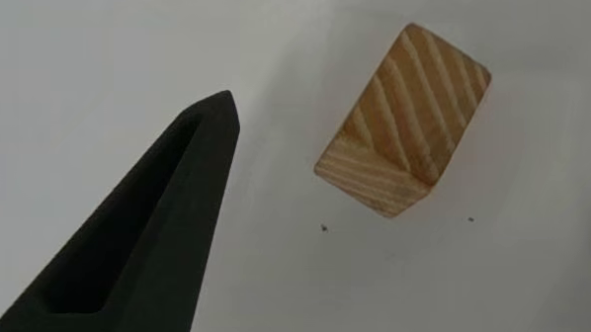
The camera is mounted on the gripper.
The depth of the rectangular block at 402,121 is 143 millimeters.
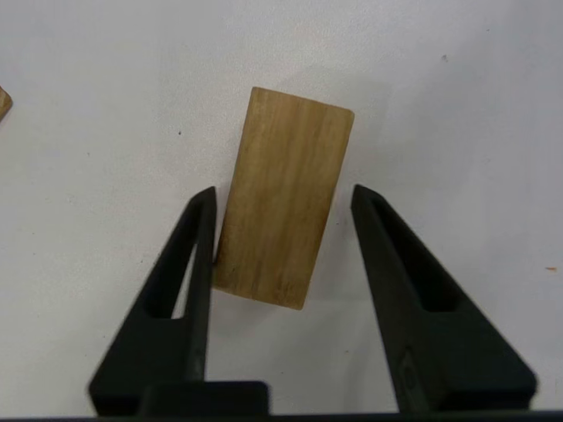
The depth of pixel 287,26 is 126 millimeters.
